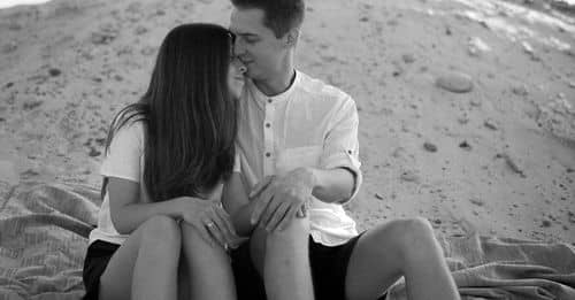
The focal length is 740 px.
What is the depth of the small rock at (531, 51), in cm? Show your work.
Edge pixels: (521, 41), (538, 61)
True size ≈ 21.4 cm
Size in the image = √((538 − 521)² + (61 − 41)²) = 26 px
Depth = focal length × true size ÷ size in the image = 740 × 21.4 ÷ 26 = 609.1 cm
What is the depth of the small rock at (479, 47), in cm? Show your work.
Edge pixels: (467, 48), (491, 48)
True size ≈ 19.1 cm
Size in the image = 491 − 467 = 24 px
Depth = focal length × true size ÷ size in the image = 740 × 19.1 ÷ 24 = 588.9 cm
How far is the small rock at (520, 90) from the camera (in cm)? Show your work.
Edge pixels: (511, 90), (528, 90)
True size ≈ 12.3 cm
Size in the image = 528 − 511 = 17 px
Depth = focal length × true size ÷ size in the image = 740 × 12.3 ÷ 17 = 535.4 cm
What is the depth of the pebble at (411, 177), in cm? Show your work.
Edge pixels: (401, 175), (420, 178)
True size ≈ 12.0 cm
Size in the image = √((420 − 401)² + (178 − 175)²) = 19 px
Depth = focal length × true size ÷ size in the image = 740 × 12.0 ÷ 19 = 467.4 cm
